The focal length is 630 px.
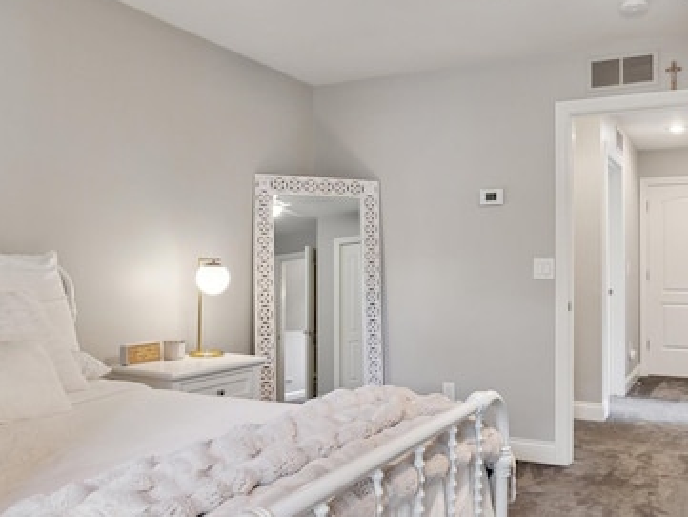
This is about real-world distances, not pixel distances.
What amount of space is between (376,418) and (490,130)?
2.81 metres

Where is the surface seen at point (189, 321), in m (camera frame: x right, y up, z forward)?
(-0.84, -0.35, 3.61)

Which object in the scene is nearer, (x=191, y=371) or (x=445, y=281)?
(x=191, y=371)

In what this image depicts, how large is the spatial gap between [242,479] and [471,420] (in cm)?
91

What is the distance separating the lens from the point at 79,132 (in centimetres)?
309

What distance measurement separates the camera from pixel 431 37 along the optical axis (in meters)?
3.51

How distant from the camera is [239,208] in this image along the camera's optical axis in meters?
3.96

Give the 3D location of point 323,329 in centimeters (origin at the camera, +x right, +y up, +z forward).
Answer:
(-12, -46, 415)

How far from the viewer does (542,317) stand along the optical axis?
3.70m

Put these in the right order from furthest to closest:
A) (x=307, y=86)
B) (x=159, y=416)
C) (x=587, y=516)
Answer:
(x=307, y=86) → (x=587, y=516) → (x=159, y=416)

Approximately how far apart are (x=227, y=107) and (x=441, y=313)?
1.83 m

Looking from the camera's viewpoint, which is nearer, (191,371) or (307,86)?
(191,371)

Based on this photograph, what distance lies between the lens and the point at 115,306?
127 inches

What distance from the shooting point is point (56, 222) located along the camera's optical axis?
117 inches

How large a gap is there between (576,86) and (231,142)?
2090mm

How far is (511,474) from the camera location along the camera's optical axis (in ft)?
6.42

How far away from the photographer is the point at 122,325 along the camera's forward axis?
10.7ft

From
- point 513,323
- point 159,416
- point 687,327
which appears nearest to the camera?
point 159,416

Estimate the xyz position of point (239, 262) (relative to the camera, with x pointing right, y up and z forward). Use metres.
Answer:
(-0.62, -0.03, 3.96)

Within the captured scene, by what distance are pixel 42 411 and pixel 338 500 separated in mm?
1264

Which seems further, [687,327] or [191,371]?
[687,327]

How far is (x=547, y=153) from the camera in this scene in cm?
370

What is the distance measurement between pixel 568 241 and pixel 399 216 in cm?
115
